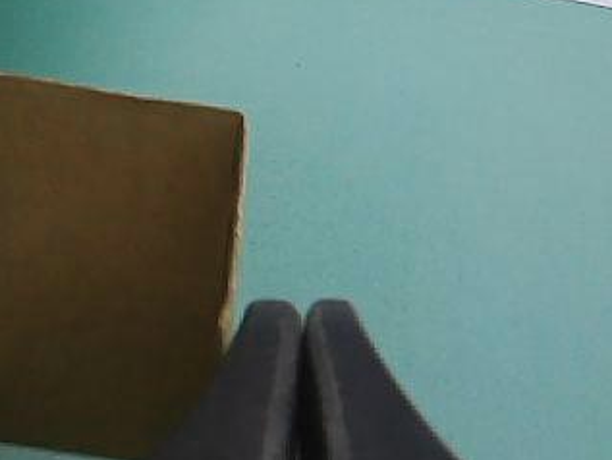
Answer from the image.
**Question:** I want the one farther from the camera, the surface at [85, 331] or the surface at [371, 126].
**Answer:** surface at [371, 126]

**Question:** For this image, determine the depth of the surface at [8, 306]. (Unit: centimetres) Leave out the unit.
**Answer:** 37.9

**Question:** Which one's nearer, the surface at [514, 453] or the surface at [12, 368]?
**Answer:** surface at [12, 368]

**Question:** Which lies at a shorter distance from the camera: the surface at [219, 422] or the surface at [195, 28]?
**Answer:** surface at [219, 422]

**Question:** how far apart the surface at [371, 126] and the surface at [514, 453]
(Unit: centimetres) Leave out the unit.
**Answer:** 22.3

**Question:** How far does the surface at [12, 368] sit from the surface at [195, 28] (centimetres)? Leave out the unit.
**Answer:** 31.2

